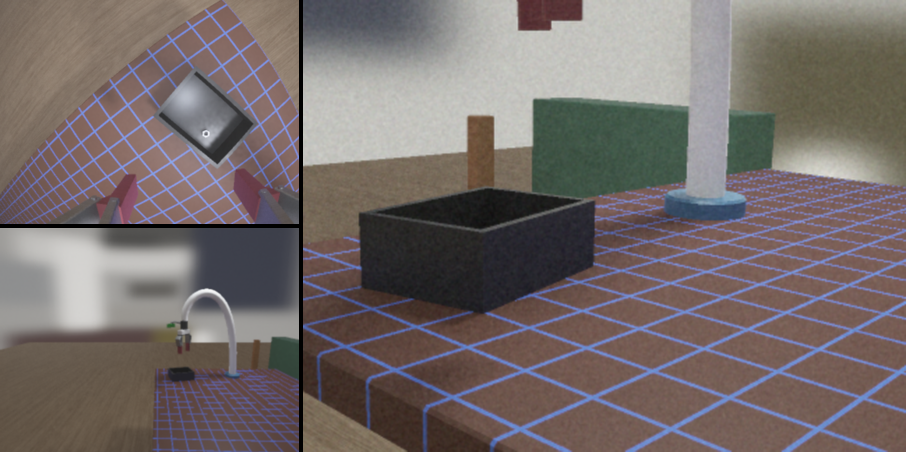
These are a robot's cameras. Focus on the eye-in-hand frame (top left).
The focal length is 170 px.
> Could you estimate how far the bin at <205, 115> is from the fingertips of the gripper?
19.2 cm in a straight line.
